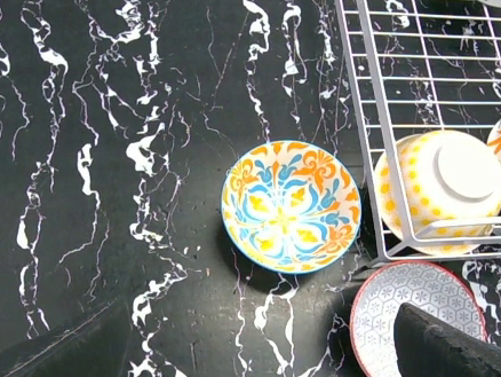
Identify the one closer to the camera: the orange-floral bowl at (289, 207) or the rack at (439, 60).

That's the orange-floral bowl.

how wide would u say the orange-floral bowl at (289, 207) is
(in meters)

I'd estimate 0.121 metres.

